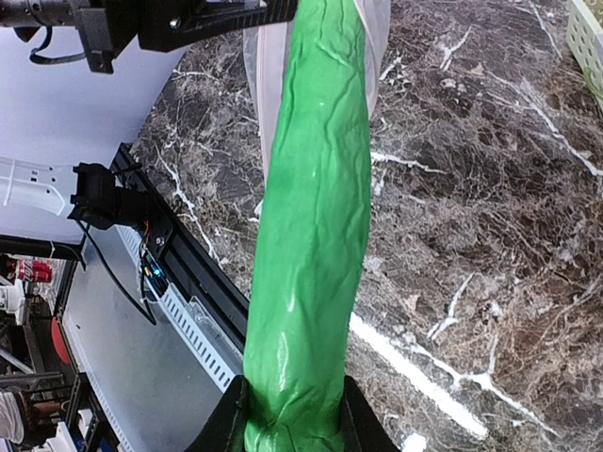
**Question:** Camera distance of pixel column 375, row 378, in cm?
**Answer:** 28.6 centimeters

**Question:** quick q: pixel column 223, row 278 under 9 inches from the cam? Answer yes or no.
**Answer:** no

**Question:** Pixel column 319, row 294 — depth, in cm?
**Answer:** 7.8 centimeters

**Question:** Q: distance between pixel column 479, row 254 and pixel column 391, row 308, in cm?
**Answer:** 9.6 centimeters

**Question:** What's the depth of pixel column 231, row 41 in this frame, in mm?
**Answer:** 474 millimeters

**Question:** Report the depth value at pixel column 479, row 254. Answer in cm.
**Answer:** 25.3 centimeters

